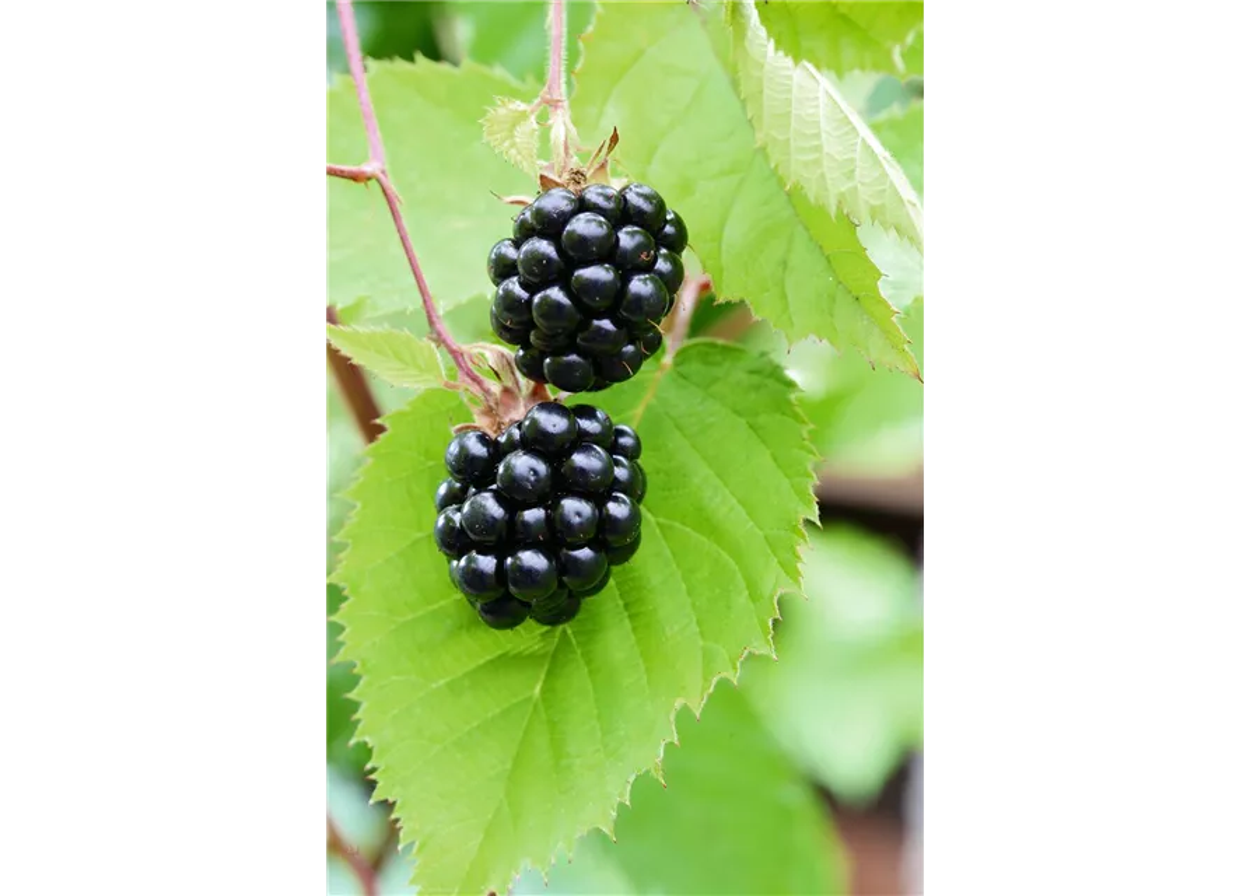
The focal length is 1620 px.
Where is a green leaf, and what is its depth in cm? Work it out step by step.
Position in the image: (846, 665)
Endpoints: (837, 794), (857, 531)
Apparent size = sqrt((857 - 837)^2 + (794 - 531)^2) = 264 px
Actual size: about 4.1 cm
Distance from the camera = focal length * actual size / apparent size = 1620 * 4.1 / 264 = 25.2 cm
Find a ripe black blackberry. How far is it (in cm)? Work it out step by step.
Position in the image: (541, 511)
Endpoints: (471, 604), (611, 419)
Apparent size = sqrt((611 - 471)^2 + (604 - 419)^2) = 232 px
Actual size: about 2.4 cm
Distance from the camera = focal length * actual size / apparent size = 1620 * 2.4 / 232 = 16.8 cm
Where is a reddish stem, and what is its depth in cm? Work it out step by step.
Position in the image: (354, 388)
Endpoints: (326, 305), (374, 438)
Apparent size = sqrt((374 - 326)^2 + (438 - 305)^2) = 141 px
Actual size: about 1.9 cm
Distance from the camera = focal length * actual size / apparent size = 1620 * 1.9 / 141 = 21.8 cm
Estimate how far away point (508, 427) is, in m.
0.170
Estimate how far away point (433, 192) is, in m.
0.222
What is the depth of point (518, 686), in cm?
18.9
